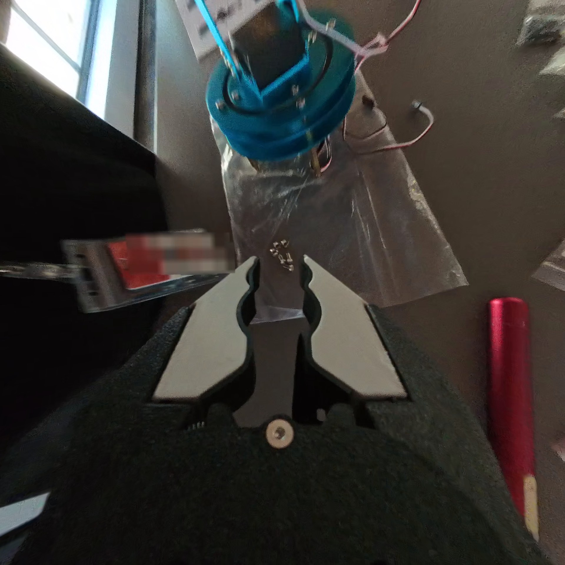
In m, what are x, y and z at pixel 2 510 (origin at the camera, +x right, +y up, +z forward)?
(-0.694, -0.565, 0.588)

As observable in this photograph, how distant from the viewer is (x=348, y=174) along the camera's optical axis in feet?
0.74

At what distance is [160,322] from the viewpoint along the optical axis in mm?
250

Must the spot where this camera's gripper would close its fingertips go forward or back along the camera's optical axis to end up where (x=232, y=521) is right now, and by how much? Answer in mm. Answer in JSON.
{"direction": "back", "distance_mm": 112}

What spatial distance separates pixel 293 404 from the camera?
187 millimetres

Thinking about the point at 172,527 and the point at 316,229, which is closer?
the point at 172,527

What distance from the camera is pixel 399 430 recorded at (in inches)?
2.19

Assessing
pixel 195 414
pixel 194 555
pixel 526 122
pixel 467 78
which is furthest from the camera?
pixel 467 78

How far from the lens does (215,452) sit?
0.159ft

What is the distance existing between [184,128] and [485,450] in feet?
1.33

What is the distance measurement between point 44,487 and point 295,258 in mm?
300

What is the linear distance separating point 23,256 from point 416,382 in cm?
24.9

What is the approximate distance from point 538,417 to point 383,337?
149 millimetres

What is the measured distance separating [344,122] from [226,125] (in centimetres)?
12.8

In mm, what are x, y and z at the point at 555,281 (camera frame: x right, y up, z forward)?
(179, 0, 155)

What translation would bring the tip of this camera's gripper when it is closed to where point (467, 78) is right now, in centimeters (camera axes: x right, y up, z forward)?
(16.8, 17.0, 6.2)

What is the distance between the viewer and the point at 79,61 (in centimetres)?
214.1

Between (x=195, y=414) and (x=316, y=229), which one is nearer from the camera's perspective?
(x=195, y=414)

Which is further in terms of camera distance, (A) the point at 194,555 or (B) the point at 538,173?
(B) the point at 538,173

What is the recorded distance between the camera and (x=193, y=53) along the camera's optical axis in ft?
1.20

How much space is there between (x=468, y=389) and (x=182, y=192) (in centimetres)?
33.3

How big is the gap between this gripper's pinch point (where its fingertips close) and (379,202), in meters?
0.12

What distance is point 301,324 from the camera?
20.2 cm

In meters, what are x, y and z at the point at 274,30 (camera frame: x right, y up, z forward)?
(-0.005, 0.164, 0.155)

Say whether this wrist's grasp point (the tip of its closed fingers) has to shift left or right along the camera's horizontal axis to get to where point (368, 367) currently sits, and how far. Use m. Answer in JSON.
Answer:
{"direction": "right", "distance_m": 0.026}

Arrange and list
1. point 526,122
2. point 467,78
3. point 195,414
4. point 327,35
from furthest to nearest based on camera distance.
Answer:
point 467,78 > point 526,122 > point 327,35 > point 195,414

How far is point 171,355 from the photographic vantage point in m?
0.07
